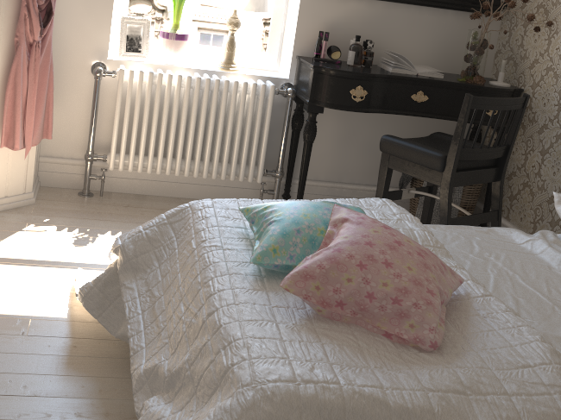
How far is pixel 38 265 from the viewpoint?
2970 millimetres

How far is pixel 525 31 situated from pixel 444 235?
184cm

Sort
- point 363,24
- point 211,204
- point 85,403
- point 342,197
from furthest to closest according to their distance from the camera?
point 342,197
point 363,24
point 211,204
point 85,403

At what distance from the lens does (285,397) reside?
4.65 feet

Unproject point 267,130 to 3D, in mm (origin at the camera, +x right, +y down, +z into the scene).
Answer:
(-67, -403, 3872)

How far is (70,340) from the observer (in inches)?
97.7

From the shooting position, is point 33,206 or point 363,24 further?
point 363,24

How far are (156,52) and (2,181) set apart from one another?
1113 millimetres

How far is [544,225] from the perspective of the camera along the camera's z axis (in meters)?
3.70

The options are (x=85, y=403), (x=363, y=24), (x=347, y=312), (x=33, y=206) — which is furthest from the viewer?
(x=363, y=24)

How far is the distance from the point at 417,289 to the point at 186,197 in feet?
8.17

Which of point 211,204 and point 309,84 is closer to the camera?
point 211,204

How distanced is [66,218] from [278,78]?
1.31 meters

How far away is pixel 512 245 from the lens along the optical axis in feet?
8.31

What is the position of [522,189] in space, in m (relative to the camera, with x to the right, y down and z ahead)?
(1.19, -0.11, 3.88)

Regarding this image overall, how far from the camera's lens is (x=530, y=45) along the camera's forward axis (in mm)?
3841

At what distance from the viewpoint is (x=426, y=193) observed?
140 inches

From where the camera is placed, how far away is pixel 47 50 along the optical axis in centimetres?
338

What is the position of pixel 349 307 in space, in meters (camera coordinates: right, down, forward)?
(0.15, 0.21, 1.72)

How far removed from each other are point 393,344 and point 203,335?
41 centimetres

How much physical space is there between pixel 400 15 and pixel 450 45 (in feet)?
1.10

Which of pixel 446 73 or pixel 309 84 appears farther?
pixel 446 73

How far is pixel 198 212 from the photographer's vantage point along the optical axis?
2.33 m
